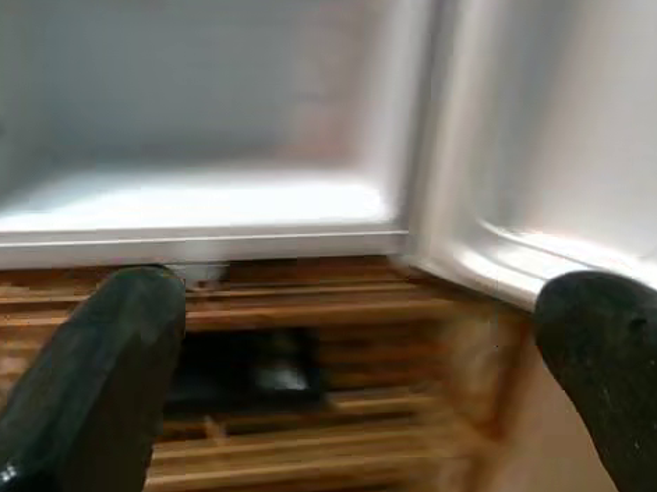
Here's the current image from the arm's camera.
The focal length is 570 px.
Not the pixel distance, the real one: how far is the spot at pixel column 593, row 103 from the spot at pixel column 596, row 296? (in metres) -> The distance is about 0.271 m.
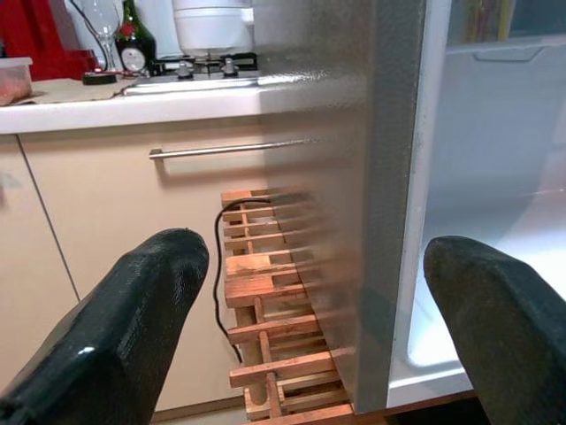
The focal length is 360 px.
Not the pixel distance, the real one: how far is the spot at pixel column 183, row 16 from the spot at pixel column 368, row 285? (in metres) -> The distance is about 0.850 m.
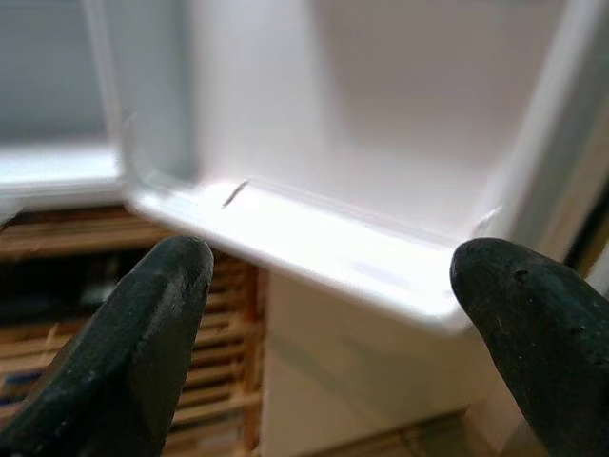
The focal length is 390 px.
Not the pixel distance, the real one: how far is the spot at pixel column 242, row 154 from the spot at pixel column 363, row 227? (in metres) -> The distance is about 0.155 m.
